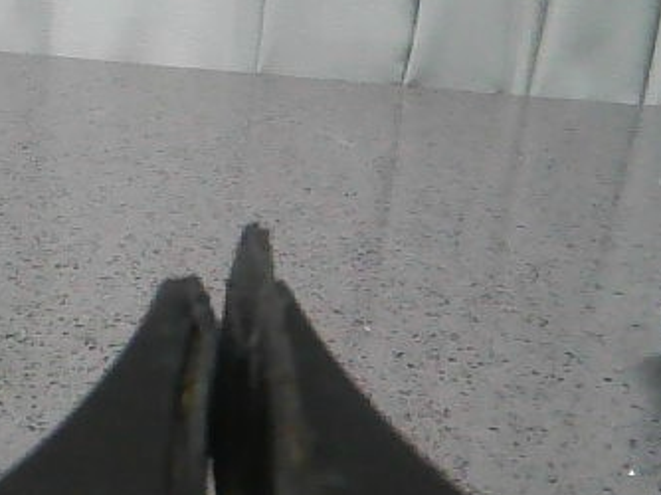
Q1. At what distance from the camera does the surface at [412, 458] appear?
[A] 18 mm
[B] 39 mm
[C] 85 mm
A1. C

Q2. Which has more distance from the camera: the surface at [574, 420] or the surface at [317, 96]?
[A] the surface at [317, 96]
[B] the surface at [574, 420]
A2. A

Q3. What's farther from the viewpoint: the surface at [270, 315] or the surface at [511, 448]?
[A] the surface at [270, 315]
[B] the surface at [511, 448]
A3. B

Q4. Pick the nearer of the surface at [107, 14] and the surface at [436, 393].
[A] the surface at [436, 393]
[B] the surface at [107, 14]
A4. A

